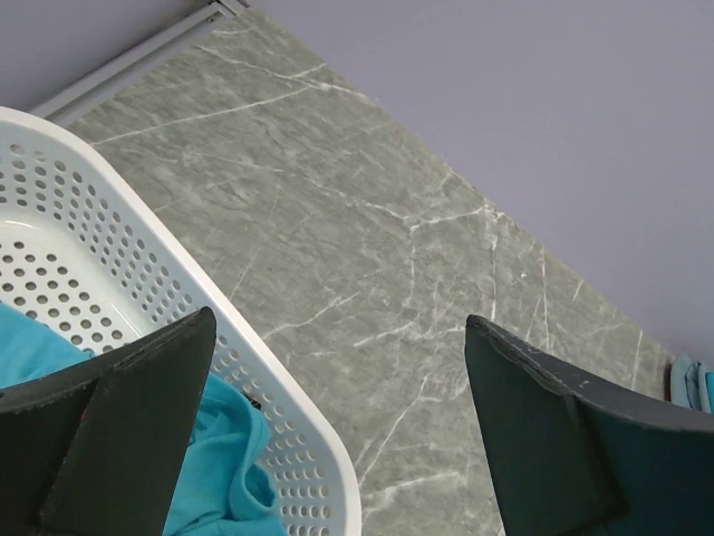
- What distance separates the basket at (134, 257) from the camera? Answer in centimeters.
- 28.8cm
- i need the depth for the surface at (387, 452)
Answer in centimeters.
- 38.3cm
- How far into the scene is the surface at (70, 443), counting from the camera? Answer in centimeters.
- 7.6cm
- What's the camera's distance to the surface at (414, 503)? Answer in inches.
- 14.8in
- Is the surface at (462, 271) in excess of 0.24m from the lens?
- yes
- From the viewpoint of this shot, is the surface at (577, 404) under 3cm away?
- no
